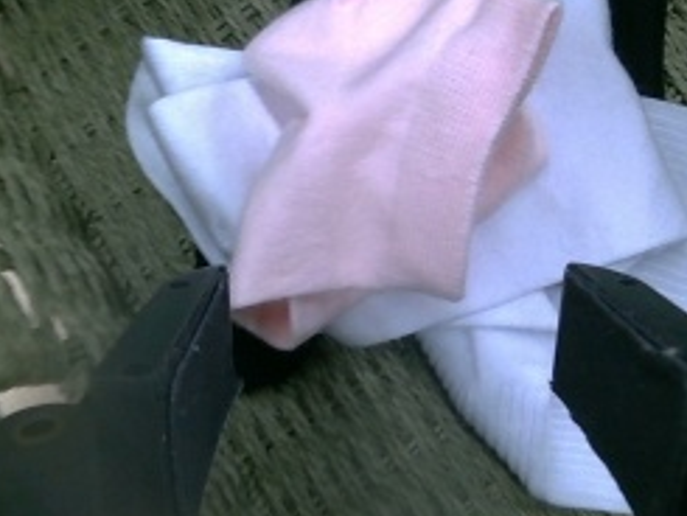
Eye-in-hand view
### Work out whether the basket at [110, 214] or the spot at pixel [682, 405] is the more distant one.
A. the basket at [110, 214]
B. the spot at pixel [682, 405]
A.

### Work out how far the spot at pixel [37, 107] is from the camera's viewpoint.
A. 0.22 meters
B. 0.42 meters
C. 1.57 meters
D. 0.81 meters
A.

### is the spot at pixel [326, 4] further away than 0.3 meters from cam
A. No
B. Yes
A.

### I want to know how far the spot at pixel [51, 231] is from the camera.
A. 0.53 meters
B. 0.17 meters
C. 0.10 meters
D. 0.30 meters
B.

### distance camera the spot at pixel [450, 371]
A. 0.09 meters
B. 0.18 meters
B.

